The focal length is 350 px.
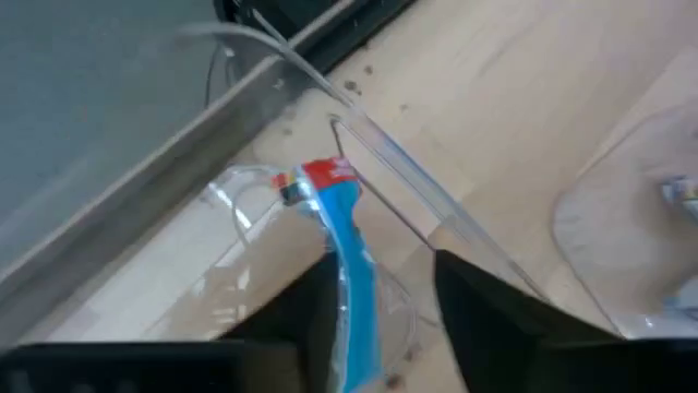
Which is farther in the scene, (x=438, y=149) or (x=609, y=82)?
(x=609, y=82)

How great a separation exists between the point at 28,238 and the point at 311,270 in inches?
6.54

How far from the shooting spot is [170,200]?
0.605 ft

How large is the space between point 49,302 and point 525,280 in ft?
0.845

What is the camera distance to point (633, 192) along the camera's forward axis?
243 mm

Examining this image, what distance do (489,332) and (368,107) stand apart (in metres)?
0.164

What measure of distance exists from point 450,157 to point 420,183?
2.7 cm

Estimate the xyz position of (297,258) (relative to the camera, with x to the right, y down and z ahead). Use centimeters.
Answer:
(-3.0, 3.2, 19.2)

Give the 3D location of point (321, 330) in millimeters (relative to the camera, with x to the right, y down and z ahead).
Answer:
(-6, 27, 73)

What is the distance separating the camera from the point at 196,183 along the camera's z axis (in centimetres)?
18.8

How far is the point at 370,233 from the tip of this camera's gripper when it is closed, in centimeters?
9.3

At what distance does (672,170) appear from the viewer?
25.2 cm

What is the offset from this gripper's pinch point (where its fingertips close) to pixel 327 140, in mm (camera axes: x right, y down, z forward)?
(-24, -54, 95)

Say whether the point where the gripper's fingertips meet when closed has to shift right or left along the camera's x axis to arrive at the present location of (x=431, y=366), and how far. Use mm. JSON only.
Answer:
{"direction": "right", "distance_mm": 35}

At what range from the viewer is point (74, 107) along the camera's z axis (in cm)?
18.0

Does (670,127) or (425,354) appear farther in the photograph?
(670,127)

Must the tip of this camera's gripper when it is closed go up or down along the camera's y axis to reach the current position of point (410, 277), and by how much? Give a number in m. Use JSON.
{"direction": "down", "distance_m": 0.026}

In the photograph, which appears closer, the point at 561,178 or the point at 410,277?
the point at 410,277

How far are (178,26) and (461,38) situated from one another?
0.568ft

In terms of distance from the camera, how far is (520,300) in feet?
0.234

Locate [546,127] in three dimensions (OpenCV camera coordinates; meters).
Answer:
(0.131, -0.049, 0.236)

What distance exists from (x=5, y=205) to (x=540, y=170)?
298 millimetres

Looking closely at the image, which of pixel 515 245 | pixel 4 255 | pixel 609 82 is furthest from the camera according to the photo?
pixel 609 82

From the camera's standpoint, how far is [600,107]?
0.810 feet

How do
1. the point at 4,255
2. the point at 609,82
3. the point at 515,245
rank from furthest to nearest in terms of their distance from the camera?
1. the point at 609,82
2. the point at 515,245
3. the point at 4,255

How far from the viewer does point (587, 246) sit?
0.231 m

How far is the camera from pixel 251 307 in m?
0.185
